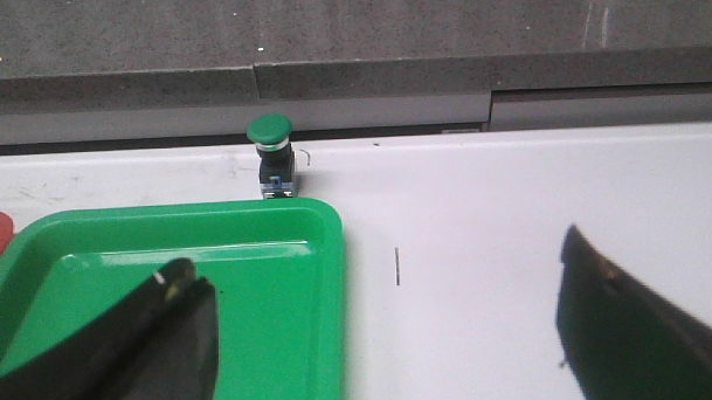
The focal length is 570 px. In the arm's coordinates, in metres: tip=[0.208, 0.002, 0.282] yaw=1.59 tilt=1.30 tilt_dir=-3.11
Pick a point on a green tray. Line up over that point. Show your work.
Green tray: pixel (271, 253)
Where the gripper would land: below the picture
Offset right in the picture ≈ -0.108 m
Offset up in the picture ≈ 0.254 m
Picture right, in the arm's axes = (cos(yaw), sin(yaw)) = (cos(1.59), sin(1.59)) = (-0.019, 1.000)
Picture up, in the arm's axes = (-sin(yaw), cos(yaw)) = (-1.000, -0.019)
Move = offset right × picture right + offset up × picture up = -0.108 × (-0.019, 1.000) + 0.254 × (-1.000, -0.019) = (-0.252, -0.113) m
New position = tip + move = (0.208, 0.002) + (-0.252, -0.113) = (-0.044, -0.111) m
Length of the move = √((-0.252)² + (-0.113)²) = 0.276 m
Lined up before the move (within 0.02 m)? 0.276 ≥ 0.02, so no
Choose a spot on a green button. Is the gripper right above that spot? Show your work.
Green button: pixel (271, 128)
Where the gripper would land: below the picture
Offset right in the picture ≈ -0.104 m
Offset up in the picture ≈ 0.325 m
Picture right, in the arm's axes = (cos(yaw), sin(yaw)) = (cos(1.59), sin(1.59)) = (-0.019, 1.000)
Picture up, in the arm's axes = (-sin(yaw), cos(yaw)) = (-1.000, -0.019)
Move = offset right × picture right + offset up × picture up = -0.104 × (-0.019, 1.000) + 0.325 × (-1.000, -0.019) = (-0.323, -0.110) m
New position = tip + move = (0.208, 0.002) + (-0.323, -0.110) = (-0.115, -0.108) m
Length of the move = √((-0.323)² + (-0.110)²) = 0.341 m
Lined up (within 0.02 m)? 0.341 ≥ 0.02, so no
